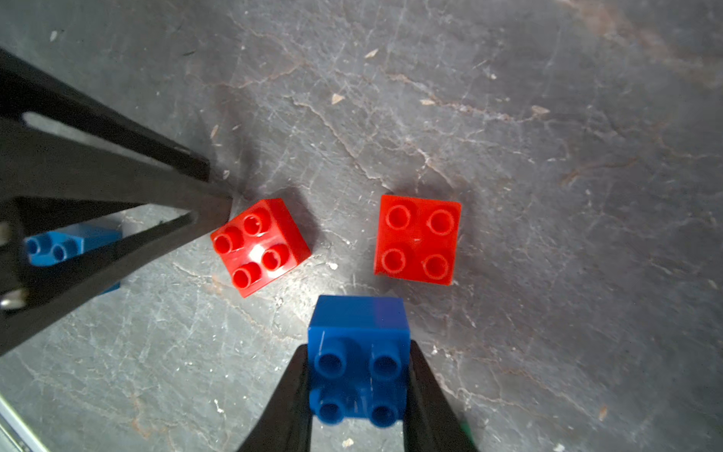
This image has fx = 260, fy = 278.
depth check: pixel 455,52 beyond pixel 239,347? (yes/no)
no

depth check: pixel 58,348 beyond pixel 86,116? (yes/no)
yes

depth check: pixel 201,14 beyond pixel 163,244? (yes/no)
yes

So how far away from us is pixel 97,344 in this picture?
152 mm

